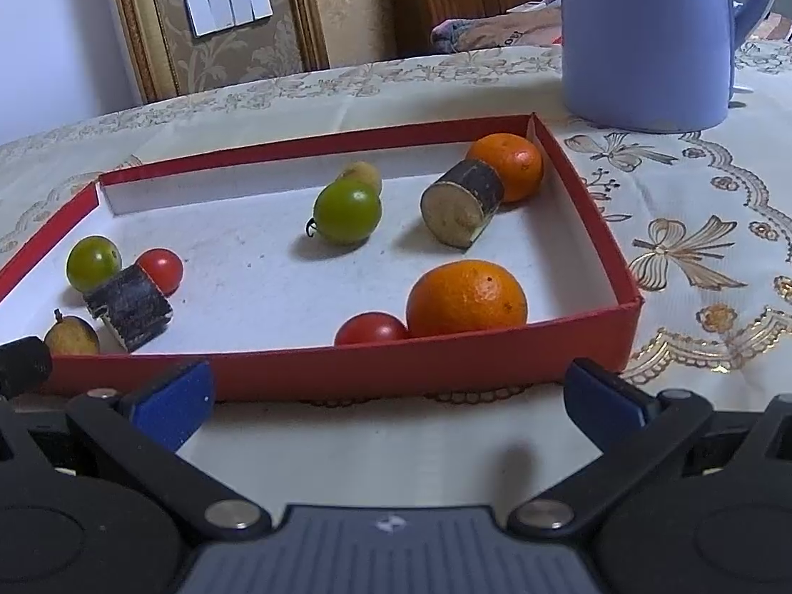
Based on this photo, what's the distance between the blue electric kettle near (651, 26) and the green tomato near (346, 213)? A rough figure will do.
roughly 27 centimeters
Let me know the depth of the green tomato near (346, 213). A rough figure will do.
roughly 27 centimeters
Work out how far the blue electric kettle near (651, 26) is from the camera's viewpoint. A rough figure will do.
roughly 34 centimeters
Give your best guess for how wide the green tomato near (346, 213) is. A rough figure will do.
roughly 3 centimeters
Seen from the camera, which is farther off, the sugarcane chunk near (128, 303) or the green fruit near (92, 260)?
the green fruit
